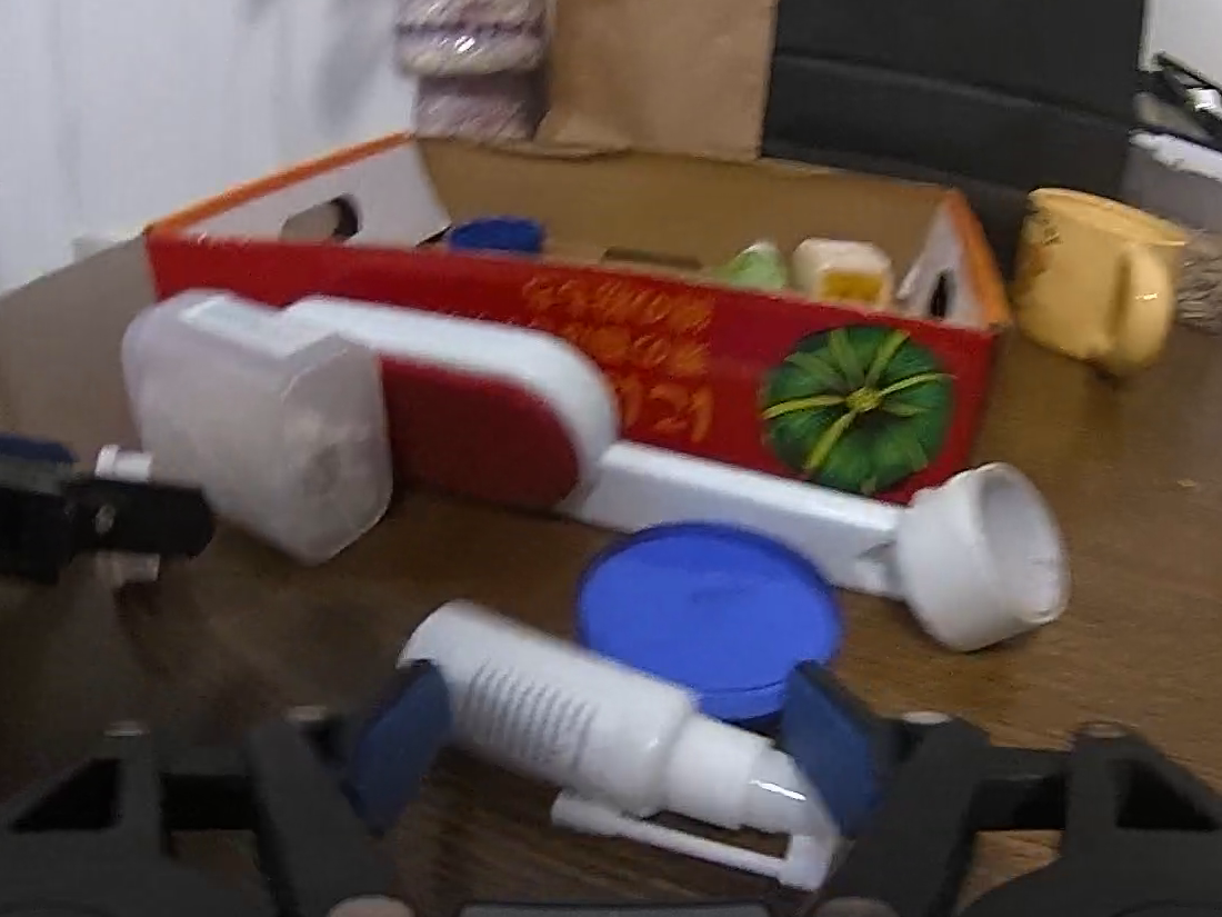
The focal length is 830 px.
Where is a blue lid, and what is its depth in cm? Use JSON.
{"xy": [717, 610], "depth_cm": 20.2}
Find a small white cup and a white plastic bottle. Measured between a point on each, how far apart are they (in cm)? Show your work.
Small white cup: pixel (977, 545), depth: about 18.9 cm
White plastic bottle: pixel (538, 706), depth: about 15.9 cm
Offset across the image: about 10.7 cm
Depth offset = 18.9 - 15.9 = 3.0 cm
Distance = sqrt(offset across the image^2 + depth offset^2) = sqrt(10.7^2 + 3.0^2) = 11.1 cm
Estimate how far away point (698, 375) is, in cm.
25.4
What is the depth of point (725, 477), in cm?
23.1
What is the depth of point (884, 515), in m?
0.218
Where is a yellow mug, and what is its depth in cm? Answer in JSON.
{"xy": [1093, 289], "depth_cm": 37.2}
